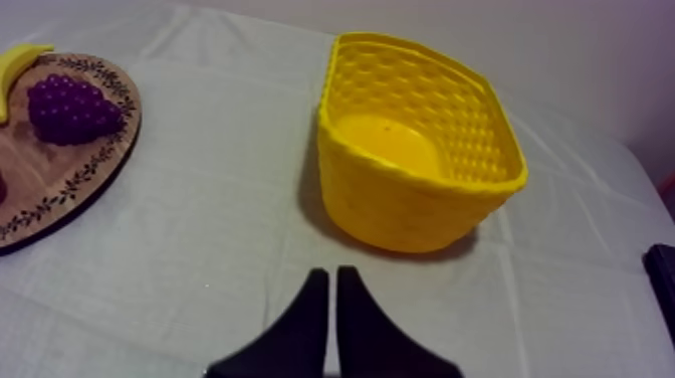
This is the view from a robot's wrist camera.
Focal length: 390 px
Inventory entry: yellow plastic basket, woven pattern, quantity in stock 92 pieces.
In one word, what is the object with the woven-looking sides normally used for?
Storage
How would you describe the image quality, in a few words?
Dim, slightly soft and grainy.
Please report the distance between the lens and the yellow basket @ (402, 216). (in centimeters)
29.9
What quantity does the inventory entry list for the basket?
The entry lists 92 pieces in stock.
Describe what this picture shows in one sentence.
A dark two-fingered gripper points toward a yellow basket on a pale cloth-covered table, with a round wooden plate holding a banana and a bunch of purple grapes at the left.
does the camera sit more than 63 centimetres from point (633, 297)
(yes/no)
No.
